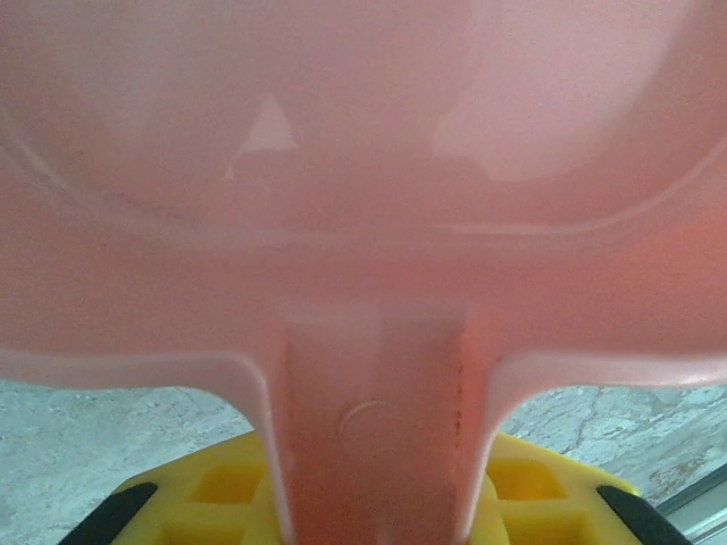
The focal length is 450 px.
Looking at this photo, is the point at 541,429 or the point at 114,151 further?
the point at 541,429

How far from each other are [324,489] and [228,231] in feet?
0.140

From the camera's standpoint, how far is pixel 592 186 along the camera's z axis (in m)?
0.074

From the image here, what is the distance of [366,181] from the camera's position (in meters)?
0.074

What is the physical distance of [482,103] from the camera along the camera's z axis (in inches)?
2.78

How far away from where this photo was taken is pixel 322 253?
0.069 m

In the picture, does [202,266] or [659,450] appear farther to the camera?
[659,450]

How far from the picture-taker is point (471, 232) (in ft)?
0.247

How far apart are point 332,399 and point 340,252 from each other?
2.4cm

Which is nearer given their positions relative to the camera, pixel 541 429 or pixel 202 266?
pixel 202 266

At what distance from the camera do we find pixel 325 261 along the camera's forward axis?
67 millimetres

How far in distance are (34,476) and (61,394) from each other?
0.045 meters

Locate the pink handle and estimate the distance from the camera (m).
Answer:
(369, 444), 0.056 m

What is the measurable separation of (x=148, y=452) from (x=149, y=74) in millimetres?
121

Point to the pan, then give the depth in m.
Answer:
(364, 170), 0.074 m

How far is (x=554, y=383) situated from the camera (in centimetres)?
4.7

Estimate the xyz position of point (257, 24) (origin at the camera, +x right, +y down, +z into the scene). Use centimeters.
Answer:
(-1.7, -3.7, 6.6)

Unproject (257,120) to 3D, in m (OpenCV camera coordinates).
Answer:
(-0.018, -0.024, 0.071)

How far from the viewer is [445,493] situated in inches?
2.30
